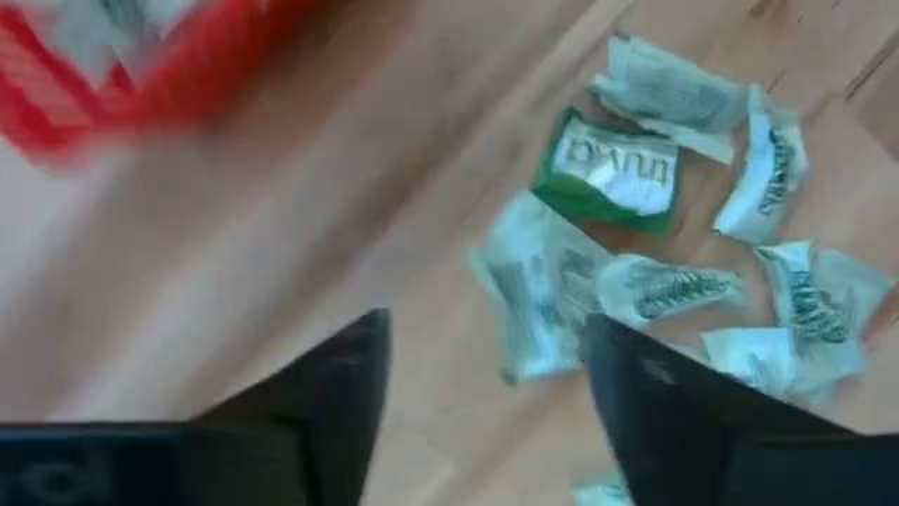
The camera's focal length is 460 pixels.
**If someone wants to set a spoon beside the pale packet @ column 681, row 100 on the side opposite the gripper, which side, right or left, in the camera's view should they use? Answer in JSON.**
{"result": "right"}

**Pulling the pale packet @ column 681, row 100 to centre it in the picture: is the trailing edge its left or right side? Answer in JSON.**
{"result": "right"}

